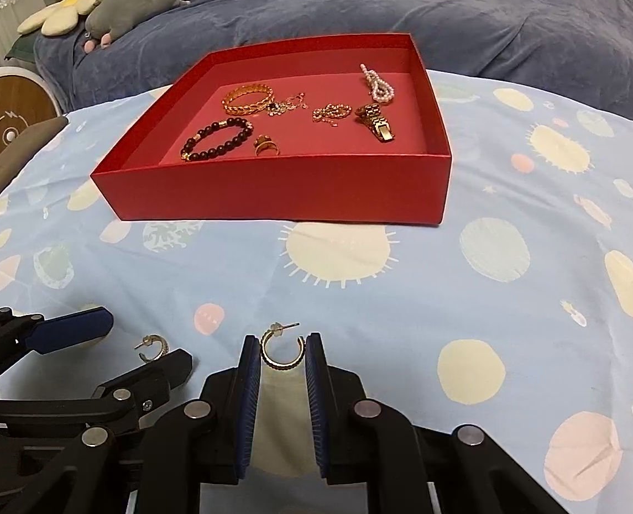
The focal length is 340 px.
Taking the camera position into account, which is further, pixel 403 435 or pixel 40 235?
pixel 40 235

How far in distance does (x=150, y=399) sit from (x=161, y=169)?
0.452ft

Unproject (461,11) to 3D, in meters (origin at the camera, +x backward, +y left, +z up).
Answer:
(-0.574, -0.348, 0.552)

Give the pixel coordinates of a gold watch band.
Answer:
(376, 120)

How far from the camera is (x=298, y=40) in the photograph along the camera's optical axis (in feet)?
1.06

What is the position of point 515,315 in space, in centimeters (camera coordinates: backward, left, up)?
(-15.6, -10.6, -3.1)

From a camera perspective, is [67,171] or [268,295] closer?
[268,295]

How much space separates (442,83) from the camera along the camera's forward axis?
315mm

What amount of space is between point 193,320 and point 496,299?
6.51 inches

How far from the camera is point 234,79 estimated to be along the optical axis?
1.207 feet

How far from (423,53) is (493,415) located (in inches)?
29.34

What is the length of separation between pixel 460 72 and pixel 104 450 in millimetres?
826

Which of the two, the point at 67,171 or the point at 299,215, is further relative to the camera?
the point at 67,171

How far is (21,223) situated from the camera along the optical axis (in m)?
0.27

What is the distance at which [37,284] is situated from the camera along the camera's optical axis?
0.21 meters

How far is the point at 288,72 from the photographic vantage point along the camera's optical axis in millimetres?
354

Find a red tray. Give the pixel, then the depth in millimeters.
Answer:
(281, 198), 199 millimeters

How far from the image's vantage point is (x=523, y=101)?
28.9cm

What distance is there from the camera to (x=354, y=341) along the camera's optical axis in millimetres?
161
